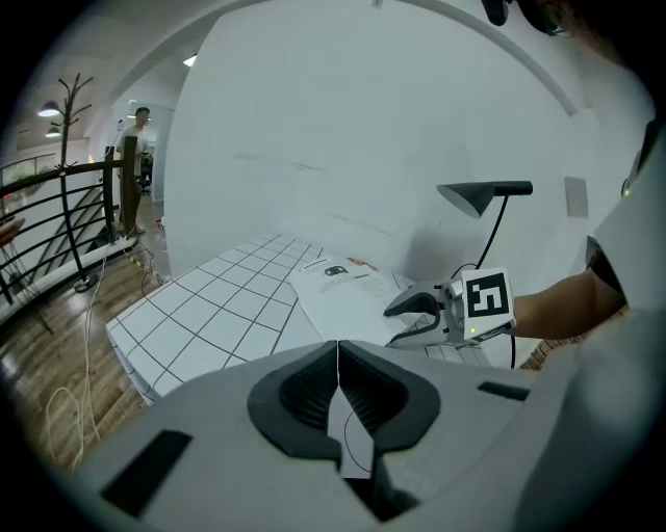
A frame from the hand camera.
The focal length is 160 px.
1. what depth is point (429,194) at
51.4 cm.
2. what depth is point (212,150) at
55.7 cm.
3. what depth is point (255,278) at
35.0 cm.
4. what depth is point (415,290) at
26.2 cm.
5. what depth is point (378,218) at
57.9 cm.
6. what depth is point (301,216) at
61.9 cm.
